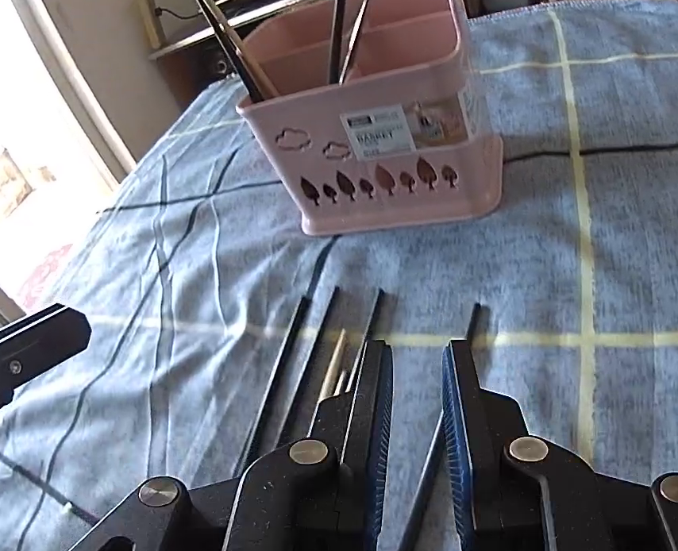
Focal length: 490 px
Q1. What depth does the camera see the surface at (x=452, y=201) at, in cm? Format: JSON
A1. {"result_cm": 30.4}

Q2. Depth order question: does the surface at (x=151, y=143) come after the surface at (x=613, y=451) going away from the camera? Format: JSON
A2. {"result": true}

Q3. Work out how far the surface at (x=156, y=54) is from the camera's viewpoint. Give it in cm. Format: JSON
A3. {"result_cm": 145.9}

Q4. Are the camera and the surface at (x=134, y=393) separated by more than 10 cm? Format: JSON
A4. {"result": true}

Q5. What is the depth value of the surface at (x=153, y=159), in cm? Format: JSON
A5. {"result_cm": 60.7}

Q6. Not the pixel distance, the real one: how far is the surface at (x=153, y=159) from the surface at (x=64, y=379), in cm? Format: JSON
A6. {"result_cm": 34.1}

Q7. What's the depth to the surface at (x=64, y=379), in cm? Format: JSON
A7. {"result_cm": 36.3}

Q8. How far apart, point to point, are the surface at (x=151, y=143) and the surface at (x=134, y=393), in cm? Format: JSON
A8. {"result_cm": 145.3}

